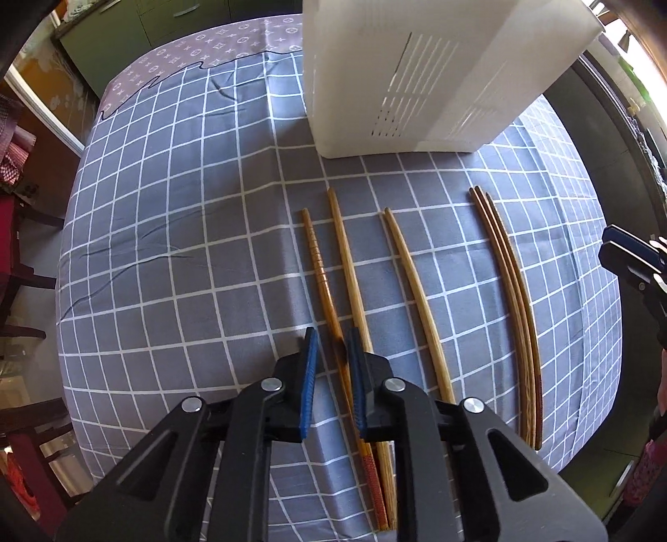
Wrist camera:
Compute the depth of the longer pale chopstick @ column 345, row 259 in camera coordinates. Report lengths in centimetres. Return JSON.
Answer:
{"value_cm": 13.8}
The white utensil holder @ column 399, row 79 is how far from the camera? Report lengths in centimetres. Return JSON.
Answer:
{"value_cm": 8.6}
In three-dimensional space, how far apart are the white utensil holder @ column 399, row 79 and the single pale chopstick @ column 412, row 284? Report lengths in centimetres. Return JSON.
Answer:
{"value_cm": 10.6}
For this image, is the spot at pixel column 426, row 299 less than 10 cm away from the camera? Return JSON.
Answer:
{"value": false}
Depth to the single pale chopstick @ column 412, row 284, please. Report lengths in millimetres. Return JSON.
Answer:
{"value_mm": 139}
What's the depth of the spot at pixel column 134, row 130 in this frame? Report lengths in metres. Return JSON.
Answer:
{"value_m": 0.144}
